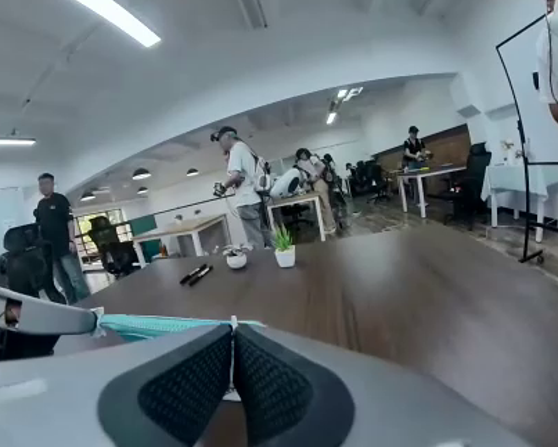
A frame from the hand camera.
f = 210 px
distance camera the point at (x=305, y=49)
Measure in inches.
94.6 inches
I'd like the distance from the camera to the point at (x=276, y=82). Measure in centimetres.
253.5 centimetres
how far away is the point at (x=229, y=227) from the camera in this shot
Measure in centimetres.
298.0 centimetres
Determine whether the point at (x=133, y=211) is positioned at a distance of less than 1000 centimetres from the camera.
yes
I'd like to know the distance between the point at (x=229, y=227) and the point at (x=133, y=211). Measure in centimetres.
354.5 centimetres
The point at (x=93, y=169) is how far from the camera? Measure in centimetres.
302.9 centimetres
